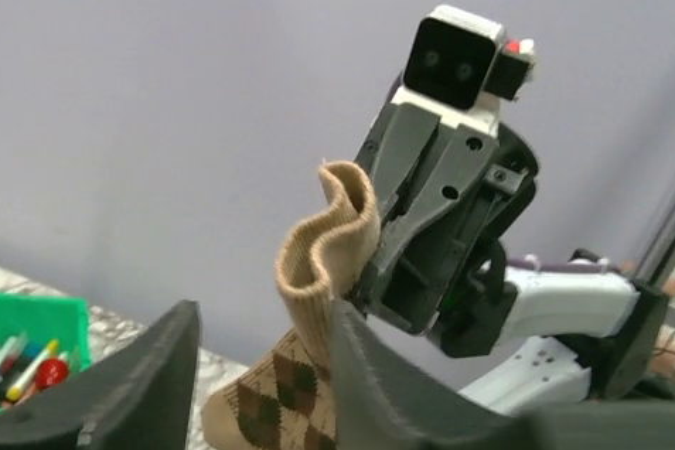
**Question:** How far am I from the tan argyle sock, measured at the fingertips? I need it in inches. Format: JSON
**Answer:** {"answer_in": 3.0}

